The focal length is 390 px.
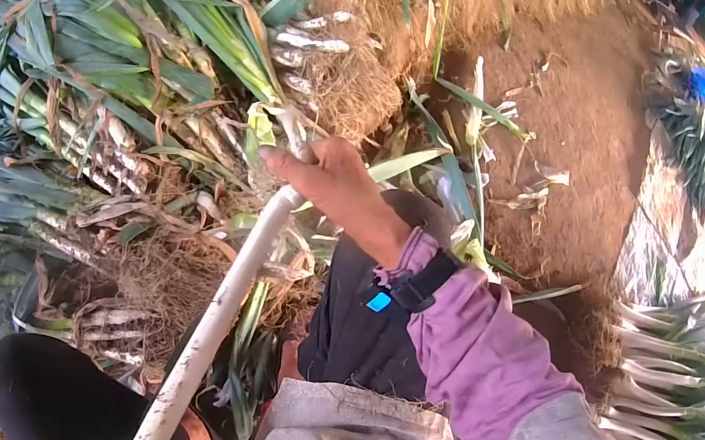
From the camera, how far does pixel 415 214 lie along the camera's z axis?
0.423 m

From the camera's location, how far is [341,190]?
1.046 feet

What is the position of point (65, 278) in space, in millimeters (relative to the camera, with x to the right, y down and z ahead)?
(-502, 89, 534)

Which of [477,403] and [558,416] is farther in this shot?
[477,403]

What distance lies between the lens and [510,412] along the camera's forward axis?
10.63 inches

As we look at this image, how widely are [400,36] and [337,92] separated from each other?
13.03 inches

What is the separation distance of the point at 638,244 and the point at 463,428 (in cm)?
113.9

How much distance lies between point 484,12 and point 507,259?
0.855m

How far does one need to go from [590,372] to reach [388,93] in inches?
29.11

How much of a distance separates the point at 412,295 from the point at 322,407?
0.580 feet

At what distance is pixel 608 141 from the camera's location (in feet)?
3.857

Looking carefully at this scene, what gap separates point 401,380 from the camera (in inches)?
14.92

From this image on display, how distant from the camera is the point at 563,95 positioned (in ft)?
3.850

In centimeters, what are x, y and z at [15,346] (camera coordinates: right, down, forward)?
(-35.8, 12.5, 27.6)

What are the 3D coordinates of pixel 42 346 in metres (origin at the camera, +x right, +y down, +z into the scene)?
(-0.339, 0.131, 0.303)

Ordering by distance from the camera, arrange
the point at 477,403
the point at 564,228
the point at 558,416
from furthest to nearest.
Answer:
1. the point at 564,228
2. the point at 477,403
3. the point at 558,416

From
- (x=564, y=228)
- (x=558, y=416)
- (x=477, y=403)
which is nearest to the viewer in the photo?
(x=558, y=416)

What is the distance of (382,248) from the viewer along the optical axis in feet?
1.057

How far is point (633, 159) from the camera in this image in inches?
48.25

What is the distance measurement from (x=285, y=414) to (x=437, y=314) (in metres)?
0.236

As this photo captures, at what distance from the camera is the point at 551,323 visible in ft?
2.669

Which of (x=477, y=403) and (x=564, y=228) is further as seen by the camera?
(x=564, y=228)
